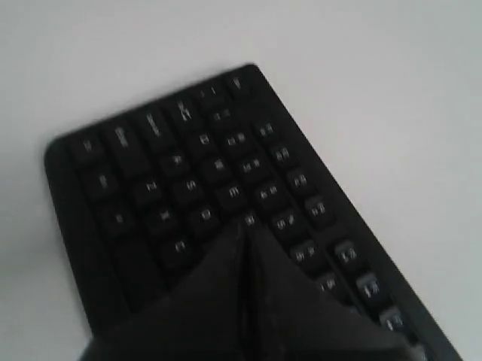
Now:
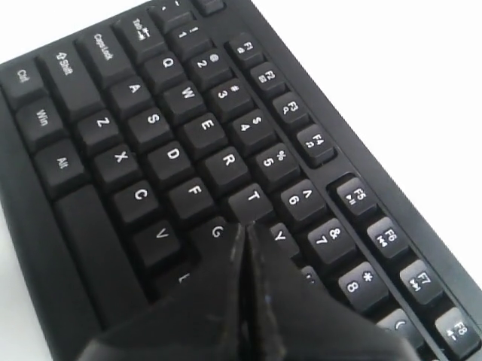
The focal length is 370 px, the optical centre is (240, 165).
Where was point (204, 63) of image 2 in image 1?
[233, 140]
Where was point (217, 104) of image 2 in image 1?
[241, 174]
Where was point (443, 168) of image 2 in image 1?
[425, 233]
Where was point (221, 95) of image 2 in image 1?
[245, 166]
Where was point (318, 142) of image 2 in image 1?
[321, 210]
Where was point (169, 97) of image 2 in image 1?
[204, 167]
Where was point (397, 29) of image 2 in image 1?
[389, 111]
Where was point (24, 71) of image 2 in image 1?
[89, 142]
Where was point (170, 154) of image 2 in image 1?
[203, 214]
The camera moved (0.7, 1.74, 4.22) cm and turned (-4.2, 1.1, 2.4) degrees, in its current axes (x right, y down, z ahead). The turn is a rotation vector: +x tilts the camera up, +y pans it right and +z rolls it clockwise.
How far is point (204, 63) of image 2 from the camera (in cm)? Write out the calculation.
In image 1: (233, 140)
Lens distortion: small
Corrected for the turn = (233, 140) rotated by (4.2, -1.1, -2.4) degrees = (224, 113)
Disparity in y = 113 - 63 = 50 px
Pixels from centre = 113 - 165 = -52 px
Depth = (focal length * move down - pixels from centre * move ahead) / disparity = (370 * 1.74 - (-52) * 4.22) / 50 = (643.8 - (-219.44)) / 50 = 863.24 / 50 = 17.3 cm
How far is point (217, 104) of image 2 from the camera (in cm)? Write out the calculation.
In image 1: (241, 174)
Lens distortion: small
Corrected for the turn = (241, 174) rotated by (4.2, -1.1, -2.4) degrees = (234, 147)
Disparity in y = 147 - 104 = 43 px
Pixels from centre = 147 - 165 = -18 px
Depth = (focal length * move down - pixels from centre * move ahead) / disparity = (370 * 1.74 - (-18) * 4.22) / 43 = (643.8 - (-75.96)) / 43 = 719.76 / 43 = 16.7 cm
